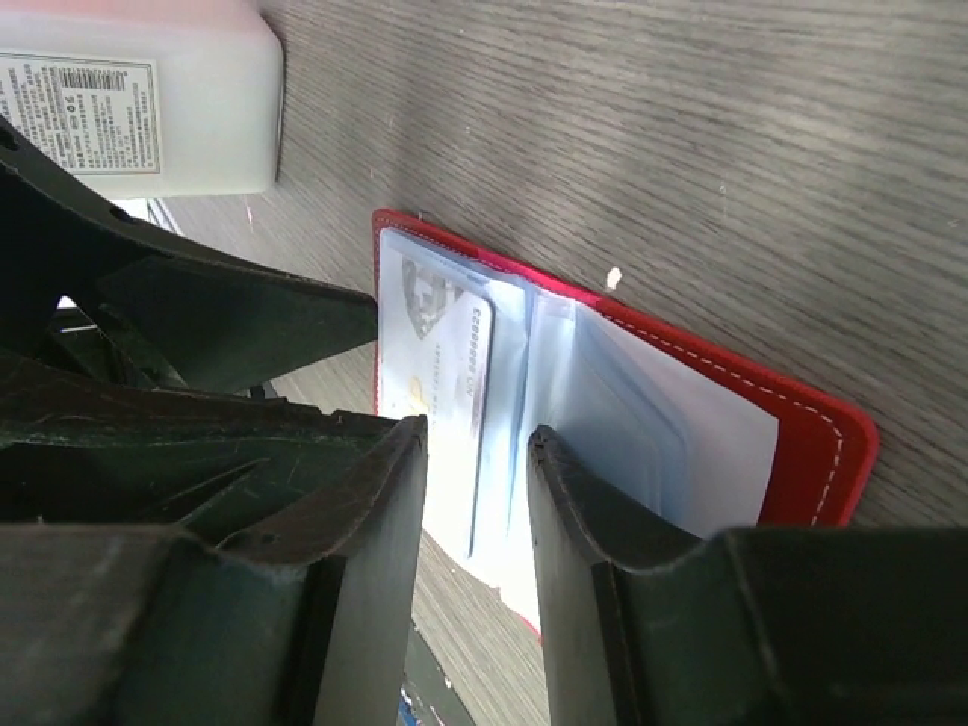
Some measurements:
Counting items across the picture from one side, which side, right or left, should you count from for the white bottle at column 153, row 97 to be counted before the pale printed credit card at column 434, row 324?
left
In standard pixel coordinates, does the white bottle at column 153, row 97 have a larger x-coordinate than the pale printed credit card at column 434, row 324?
no
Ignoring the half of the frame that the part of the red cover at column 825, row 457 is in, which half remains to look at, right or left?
left
